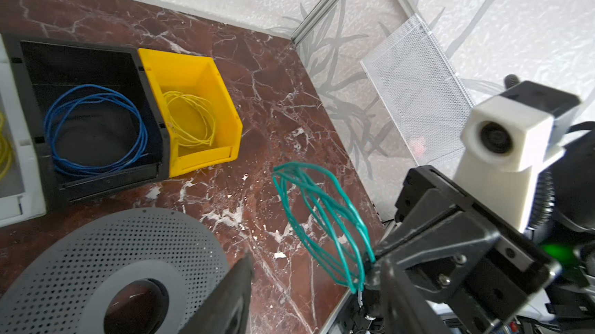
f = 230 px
Q1. After giving the photo a quarter turn to the left, is the gripper below or above the blue coil @ [61, 108]?
a: below b: above
A1. b

Q2. If the image centre were the origin and the x-axis pointed right, would the black bin @ [54, 66]'s x value be negative or positive?
a: positive b: negative
A2. b

Q3. Someone ordered these by distance from the lens, farthest first: the grey perforated spool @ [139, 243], then the yellow coil @ [201, 104]. Is that correct or wrong?
a: correct b: wrong
A3. b

Q4. If the camera's view of one object were obstructed by the other after lining them up, which would be doing the obstructing, the yellow coil @ [201, 104] or the grey perforated spool?
a: the grey perforated spool b: the yellow coil
A4. a

Q5. With a gradient filter shading the upper part of the frame, which of the blue coil @ [61, 108] or the grey perforated spool receives heavier shading?
a: the grey perforated spool b: the blue coil
A5. b

Q6. With zero at the image's left edge, would a horizontal ruler reading at the blue coil @ [61, 108] exceed one at the yellow coil @ [201, 104]?
a: yes b: no
A6. b

